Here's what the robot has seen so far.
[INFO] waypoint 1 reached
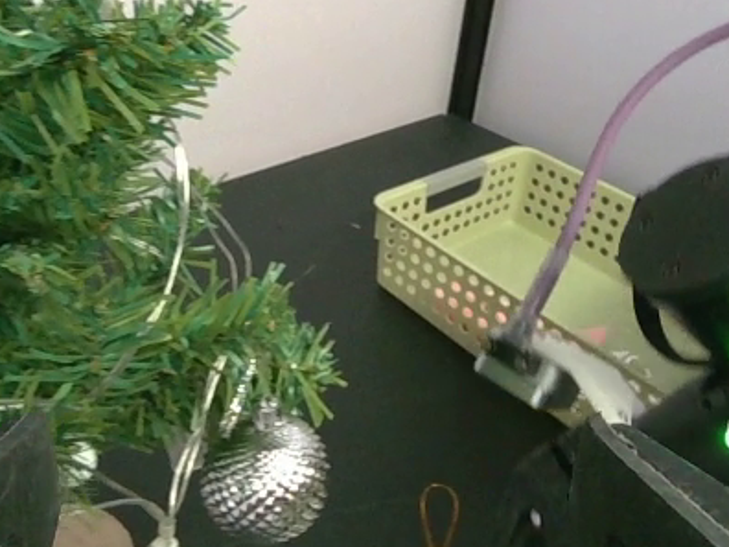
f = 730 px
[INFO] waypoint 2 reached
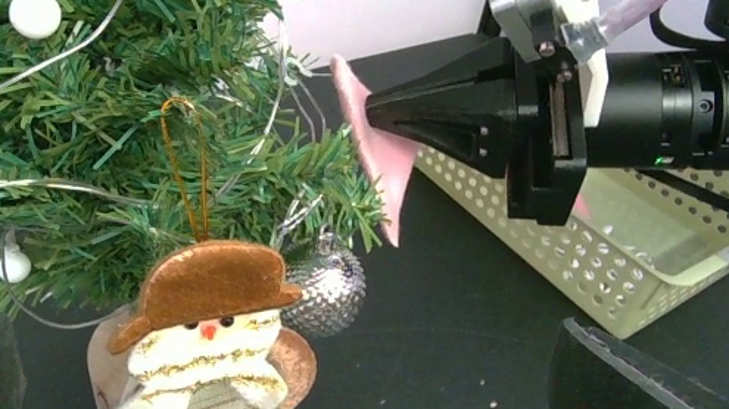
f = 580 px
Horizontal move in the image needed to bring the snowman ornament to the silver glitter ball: right.
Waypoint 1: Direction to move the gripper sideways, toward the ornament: left.
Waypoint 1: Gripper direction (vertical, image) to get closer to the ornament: down.
